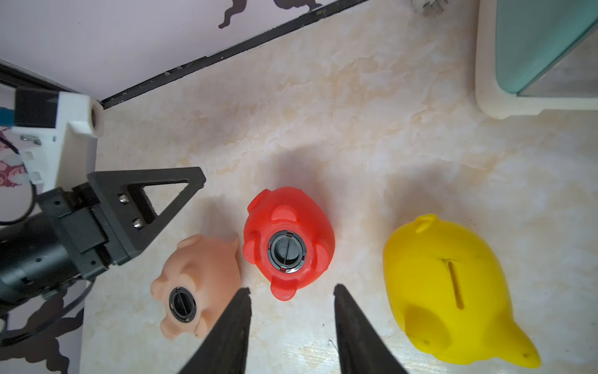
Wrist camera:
**Viewed from the camera, which direction does the peach-pink piggy bank near (196,286) move if it trades places with the yellow piggy bank near (447,290): right or left?**
right

**If the yellow piggy bank near (447,290) and the peach-pink piggy bank near (196,286) traded places, would the yellow piggy bank near (447,290) end up to the right or left of the peach-pink piggy bank near (196,286)?**
left

**If a torch held at the camera lights two identical objects, which ends up lit more weakly, the peach-pink piggy bank near (196,286) or the yellow piggy bank near (447,290)?**
the peach-pink piggy bank

**Using a camera frame where z increases straight out from the lens, is the z value of the peach-pink piggy bank near (196,286) larger than that of the yellow piggy bank near (447,290)?**
yes

